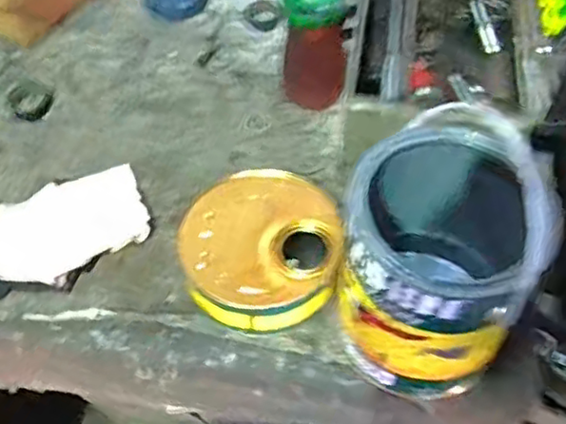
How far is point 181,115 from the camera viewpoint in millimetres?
847

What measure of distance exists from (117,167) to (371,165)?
1.240 feet

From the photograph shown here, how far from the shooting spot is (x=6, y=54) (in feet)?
3.021

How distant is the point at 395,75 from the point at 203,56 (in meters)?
0.277

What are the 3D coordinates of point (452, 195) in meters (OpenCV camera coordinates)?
(0.165, -0.017, 0.618)

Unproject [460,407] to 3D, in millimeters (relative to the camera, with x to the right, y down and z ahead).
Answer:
(180, 196, 646)

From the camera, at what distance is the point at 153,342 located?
676 millimetres

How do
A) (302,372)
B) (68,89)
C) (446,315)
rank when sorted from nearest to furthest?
(446,315) → (302,372) → (68,89)

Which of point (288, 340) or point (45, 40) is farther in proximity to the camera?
point (45, 40)

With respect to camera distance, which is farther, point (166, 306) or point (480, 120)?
point (166, 306)

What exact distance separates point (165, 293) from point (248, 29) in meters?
0.431

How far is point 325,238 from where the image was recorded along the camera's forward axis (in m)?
0.653

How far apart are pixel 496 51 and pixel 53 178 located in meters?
0.542

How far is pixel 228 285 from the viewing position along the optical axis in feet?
2.135

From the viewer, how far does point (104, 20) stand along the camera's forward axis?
950 millimetres

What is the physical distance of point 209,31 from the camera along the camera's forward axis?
0.932 meters

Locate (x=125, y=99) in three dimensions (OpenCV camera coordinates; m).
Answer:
(-0.202, -0.147, 0.862)

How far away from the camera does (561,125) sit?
62.4 centimetres

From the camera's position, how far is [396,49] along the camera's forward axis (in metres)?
0.807

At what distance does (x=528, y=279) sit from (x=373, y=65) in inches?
16.49

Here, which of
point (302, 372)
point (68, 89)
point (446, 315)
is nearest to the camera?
point (446, 315)

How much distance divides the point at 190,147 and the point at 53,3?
32.0 cm
